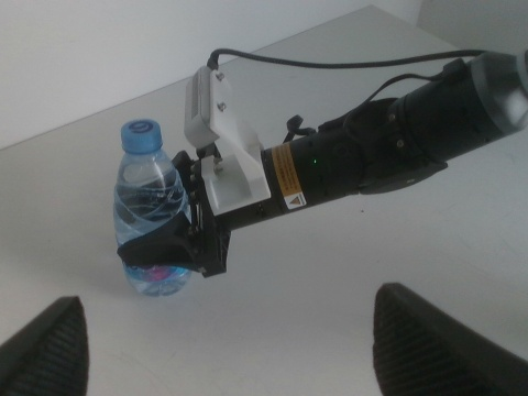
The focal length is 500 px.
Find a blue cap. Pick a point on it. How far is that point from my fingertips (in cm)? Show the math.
Where the fingertips would meet: pixel (237, 328), depth ≈ 11.9 cm
Blue cap: pixel (140, 130), depth ≈ 39.2 cm
Ahead = object depth - fingertip depth = 39.2 - 11.9 = 27.3 cm
Right of the fingertips ≈ -6.7 cm
Down from the fingertips ≈ -8.5 cm
Distance = √(ahead² + right² + down²) = √(27.3² + (-6.7)² + (-8.5)²) = 29.4 cm
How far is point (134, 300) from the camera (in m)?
0.493
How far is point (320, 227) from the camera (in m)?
0.556
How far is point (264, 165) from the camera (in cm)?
38.2
